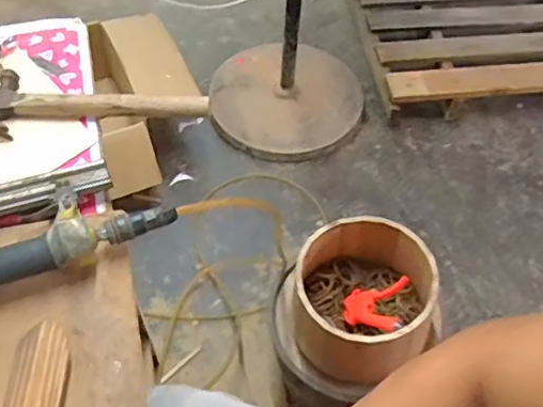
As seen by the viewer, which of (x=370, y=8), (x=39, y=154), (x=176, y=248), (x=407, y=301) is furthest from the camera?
(x=370, y=8)

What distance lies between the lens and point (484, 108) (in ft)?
4.951

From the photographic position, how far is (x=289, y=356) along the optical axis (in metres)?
0.986

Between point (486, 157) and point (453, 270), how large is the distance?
32.6 cm

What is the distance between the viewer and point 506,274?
1.318m

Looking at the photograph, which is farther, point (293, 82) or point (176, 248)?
point (293, 82)

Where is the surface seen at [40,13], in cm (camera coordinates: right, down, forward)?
(-63.2, -51.9, 165.4)

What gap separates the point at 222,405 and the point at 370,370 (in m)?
0.360

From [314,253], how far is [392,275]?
0.154 metres

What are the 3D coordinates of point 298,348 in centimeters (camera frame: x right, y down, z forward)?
(4.3, 23.2, 98.2)

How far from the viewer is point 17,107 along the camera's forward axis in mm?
710

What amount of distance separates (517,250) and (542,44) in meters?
0.569

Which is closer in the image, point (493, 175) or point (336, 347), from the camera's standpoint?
point (336, 347)

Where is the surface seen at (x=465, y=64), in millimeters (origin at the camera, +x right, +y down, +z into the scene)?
(477, -342, 1539)

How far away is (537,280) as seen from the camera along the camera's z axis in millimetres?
1308

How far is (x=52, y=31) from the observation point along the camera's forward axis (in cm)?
80.6

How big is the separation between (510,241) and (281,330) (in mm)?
634

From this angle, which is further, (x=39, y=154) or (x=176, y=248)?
(x=176, y=248)

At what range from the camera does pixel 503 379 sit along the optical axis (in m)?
0.376

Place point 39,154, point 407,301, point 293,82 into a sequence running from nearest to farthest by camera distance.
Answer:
1. point 39,154
2. point 407,301
3. point 293,82

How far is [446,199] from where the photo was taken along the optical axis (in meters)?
1.398

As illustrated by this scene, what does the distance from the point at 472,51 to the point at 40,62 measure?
1172 mm

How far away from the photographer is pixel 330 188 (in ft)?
4.580
